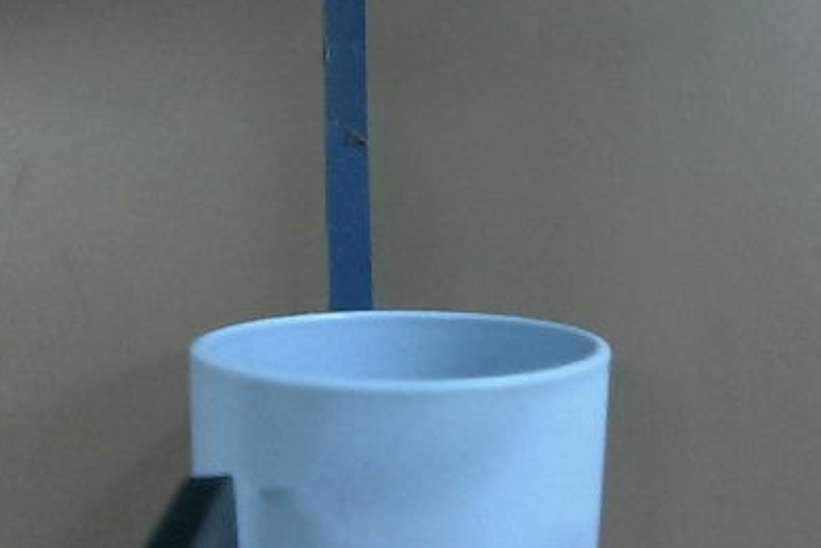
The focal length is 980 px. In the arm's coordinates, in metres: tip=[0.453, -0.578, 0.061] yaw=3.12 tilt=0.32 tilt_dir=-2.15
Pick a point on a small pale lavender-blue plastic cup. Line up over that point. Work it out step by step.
Small pale lavender-blue plastic cup: at (410, 454)
Where the gripper would land: (532, 492)
Error right in the image ≈ -0.021 m
Error up in the image ≈ 0.010 m
Image right, in the arm's axes = (cos(yaw), sin(yaw)) = (cos(3.12), sin(3.12)) = (-1.000, 0.022)
Image up, in the arm's axes = (-sin(yaw), cos(yaw)) = (-0.022, -1.000)
Move = error right × image right + error up × image up = -0.021 × (-1.000, 0.022) + 0.010 × (-0.022, -1.000) = (0.021, -0.010) m
Goal = tip + move = (0.453, -0.578) + (0.021, -0.010) = (0.474, -0.588) m
Length of the move = √(0.021² + (-0.010)²) = 0.023 m
Lined up to begin with (within 0.02 m)? 0.023 ≥ 0.02, so no
